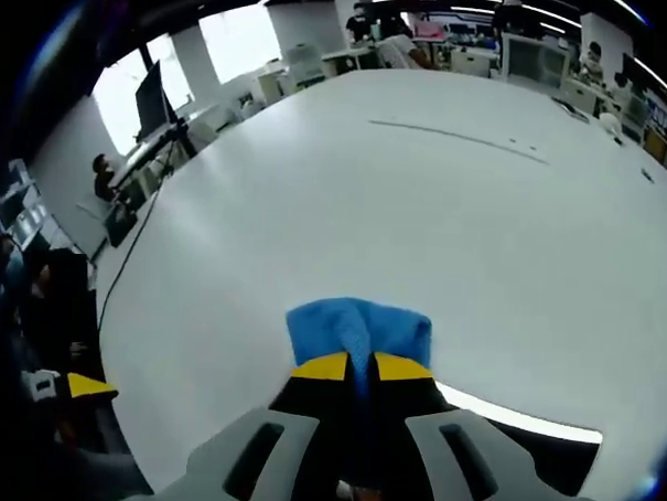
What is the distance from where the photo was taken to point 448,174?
0.728 feet

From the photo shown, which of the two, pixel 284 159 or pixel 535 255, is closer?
pixel 535 255

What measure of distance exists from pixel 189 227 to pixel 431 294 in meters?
0.32

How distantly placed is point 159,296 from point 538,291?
377 millimetres

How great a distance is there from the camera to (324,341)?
0.12m

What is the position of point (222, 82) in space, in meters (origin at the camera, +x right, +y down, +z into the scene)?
(-2.371, -3.431, 3.461)

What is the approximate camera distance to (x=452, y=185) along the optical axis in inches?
8.25

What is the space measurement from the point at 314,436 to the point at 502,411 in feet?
0.37

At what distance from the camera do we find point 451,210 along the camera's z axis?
19.0 cm

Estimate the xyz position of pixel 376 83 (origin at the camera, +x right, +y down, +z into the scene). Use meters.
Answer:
(0.121, -0.510, 0.569)

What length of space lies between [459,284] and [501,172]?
0.543 feet

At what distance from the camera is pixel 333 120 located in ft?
1.30

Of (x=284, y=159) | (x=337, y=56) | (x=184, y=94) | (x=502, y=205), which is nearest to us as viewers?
(x=502, y=205)

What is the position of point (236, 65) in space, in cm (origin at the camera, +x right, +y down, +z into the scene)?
(-213.8, -386.2, 343.7)

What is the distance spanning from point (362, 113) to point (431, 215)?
314 mm

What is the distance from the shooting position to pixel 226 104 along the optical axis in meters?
3.77

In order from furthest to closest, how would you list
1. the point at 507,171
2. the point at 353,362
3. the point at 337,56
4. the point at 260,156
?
1. the point at 337,56
2. the point at 260,156
3. the point at 507,171
4. the point at 353,362

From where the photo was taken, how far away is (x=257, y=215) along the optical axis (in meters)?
0.26

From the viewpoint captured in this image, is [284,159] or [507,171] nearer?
[507,171]

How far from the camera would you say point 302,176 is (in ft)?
0.93

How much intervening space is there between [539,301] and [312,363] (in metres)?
0.16

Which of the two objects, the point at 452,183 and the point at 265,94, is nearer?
the point at 452,183

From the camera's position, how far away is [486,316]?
0.13 meters
